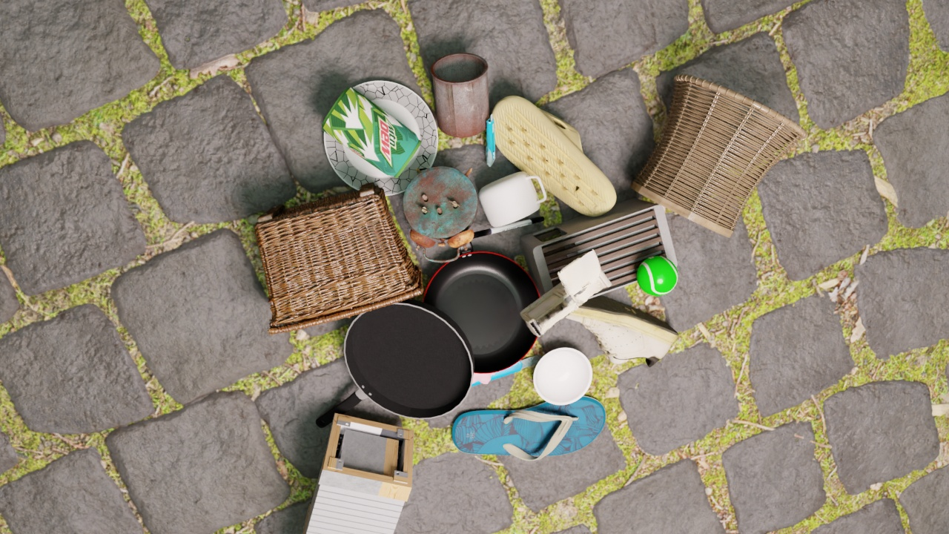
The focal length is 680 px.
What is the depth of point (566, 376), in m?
1.238
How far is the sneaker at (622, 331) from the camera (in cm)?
123.7
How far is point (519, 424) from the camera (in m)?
1.237
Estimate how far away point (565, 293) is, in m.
1.006
